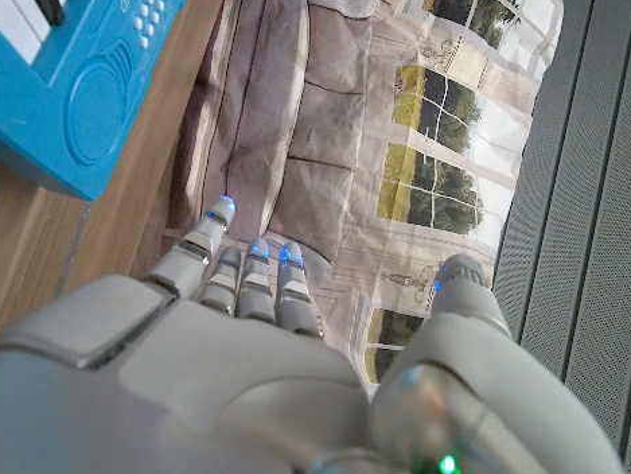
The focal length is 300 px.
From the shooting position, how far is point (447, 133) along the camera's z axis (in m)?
0.73

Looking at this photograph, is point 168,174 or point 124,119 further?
point 168,174

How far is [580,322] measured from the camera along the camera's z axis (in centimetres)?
129.0

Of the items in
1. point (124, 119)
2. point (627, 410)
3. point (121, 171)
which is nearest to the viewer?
point (124, 119)

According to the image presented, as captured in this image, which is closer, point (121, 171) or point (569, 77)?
point (121, 171)

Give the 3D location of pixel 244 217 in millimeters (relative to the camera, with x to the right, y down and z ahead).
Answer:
(-147, -36, 604)

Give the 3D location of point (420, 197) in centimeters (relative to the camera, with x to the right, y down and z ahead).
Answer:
(22.2, -7.7, 67.5)

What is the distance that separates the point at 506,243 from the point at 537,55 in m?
0.81

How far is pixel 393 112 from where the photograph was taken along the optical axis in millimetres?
677

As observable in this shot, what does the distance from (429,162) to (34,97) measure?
68.4cm

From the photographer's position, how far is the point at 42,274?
0.811 feet

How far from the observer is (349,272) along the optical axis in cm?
67.1

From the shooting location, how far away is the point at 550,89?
160.9cm

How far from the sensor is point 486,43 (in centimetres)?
83.1

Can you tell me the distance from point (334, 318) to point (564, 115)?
5.435ft

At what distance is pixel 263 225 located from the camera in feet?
2.05

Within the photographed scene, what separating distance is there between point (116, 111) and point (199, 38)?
0.42 metres

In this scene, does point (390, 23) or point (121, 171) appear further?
point (390, 23)

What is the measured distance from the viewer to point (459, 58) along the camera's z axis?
0.80 m

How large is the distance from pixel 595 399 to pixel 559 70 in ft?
4.53

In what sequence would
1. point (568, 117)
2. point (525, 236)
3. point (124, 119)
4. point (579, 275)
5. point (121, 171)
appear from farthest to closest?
point (568, 117), point (525, 236), point (579, 275), point (121, 171), point (124, 119)

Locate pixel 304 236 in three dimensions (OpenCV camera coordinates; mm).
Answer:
(-26, 0, 660)

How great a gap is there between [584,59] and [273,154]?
1.89 meters
